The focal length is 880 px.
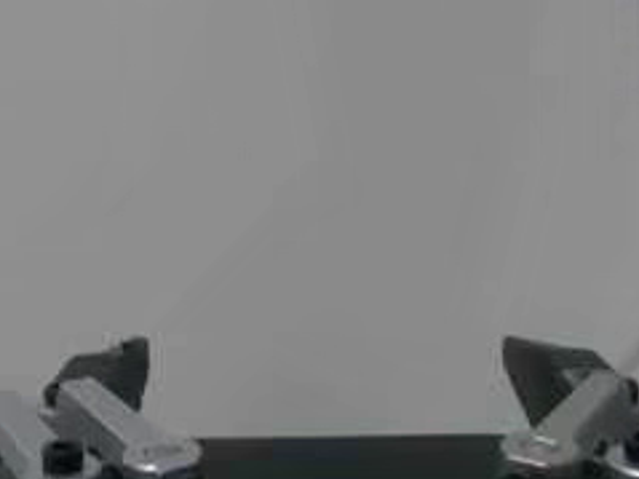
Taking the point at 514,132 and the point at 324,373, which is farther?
the point at 324,373

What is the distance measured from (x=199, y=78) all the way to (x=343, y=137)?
11.9 cm

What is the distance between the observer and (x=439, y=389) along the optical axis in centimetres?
70.2

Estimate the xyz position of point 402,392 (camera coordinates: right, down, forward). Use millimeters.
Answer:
(63, 117, 705)

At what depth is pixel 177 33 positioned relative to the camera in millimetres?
653

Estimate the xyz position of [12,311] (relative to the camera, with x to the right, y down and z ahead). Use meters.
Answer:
(-0.252, 0.058, 0.716)

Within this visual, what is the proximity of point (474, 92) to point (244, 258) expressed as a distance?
8.51 inches

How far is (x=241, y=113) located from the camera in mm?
664

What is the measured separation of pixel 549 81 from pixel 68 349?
43.2 centimetres

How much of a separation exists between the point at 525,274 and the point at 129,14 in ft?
1.177

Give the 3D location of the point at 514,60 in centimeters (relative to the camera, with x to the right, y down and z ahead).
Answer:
(14.2, -13.1, 63.9)

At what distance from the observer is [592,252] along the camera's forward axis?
0.668 m

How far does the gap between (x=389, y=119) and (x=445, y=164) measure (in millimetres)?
54

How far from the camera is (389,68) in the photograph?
647mm

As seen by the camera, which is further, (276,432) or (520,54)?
(276,432)

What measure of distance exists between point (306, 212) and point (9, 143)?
0.242 metres

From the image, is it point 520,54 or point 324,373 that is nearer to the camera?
point 520,54

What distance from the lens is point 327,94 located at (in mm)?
655

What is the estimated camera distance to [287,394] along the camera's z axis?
71.3 cm

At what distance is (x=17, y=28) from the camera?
66.1 centimetres

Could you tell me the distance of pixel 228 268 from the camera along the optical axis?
0.693 meters
